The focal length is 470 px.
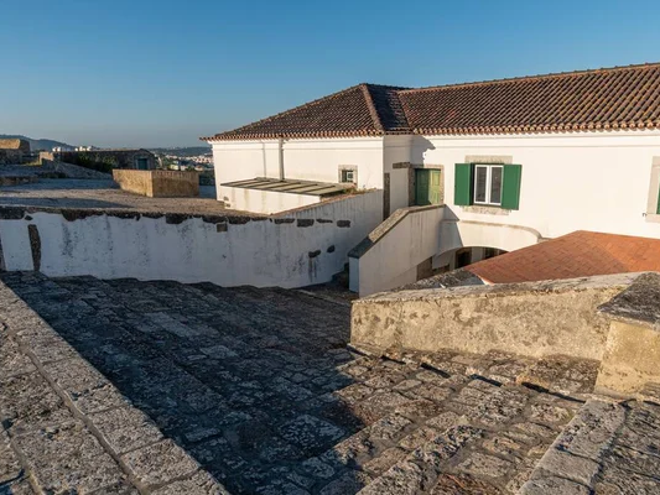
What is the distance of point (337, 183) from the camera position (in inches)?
658

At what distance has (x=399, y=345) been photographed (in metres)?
5.89

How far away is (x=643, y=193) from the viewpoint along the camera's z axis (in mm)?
11448

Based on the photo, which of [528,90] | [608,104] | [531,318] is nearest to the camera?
[531,318]

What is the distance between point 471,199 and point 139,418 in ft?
44.1

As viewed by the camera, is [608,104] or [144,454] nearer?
[144,454]

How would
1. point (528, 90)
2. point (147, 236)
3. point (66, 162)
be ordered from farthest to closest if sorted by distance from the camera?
point (66, 162) → point (528, 90) → point (147, 236)

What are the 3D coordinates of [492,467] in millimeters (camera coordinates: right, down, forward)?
(908, 1230, 2585)

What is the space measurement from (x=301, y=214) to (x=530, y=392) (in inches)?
373

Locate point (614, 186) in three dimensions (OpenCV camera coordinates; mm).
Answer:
(7341, -1579, 11834)

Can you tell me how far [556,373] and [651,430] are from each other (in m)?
1.39

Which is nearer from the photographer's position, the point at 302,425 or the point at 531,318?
the point at 302,425

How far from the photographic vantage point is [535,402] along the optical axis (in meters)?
3.36

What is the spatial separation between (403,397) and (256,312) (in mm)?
4779

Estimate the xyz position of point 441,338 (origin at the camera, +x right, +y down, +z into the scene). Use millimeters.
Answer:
(1306, 1065, 5421)

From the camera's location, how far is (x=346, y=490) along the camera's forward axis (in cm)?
269

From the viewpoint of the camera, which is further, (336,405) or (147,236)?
(147,236)

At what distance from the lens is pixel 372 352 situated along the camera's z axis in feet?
19.2

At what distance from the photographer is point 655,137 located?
11.0 meters

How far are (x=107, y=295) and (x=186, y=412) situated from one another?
3.84m

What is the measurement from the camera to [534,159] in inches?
515

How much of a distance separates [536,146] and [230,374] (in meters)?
11.4

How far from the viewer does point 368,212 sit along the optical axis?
587 inches
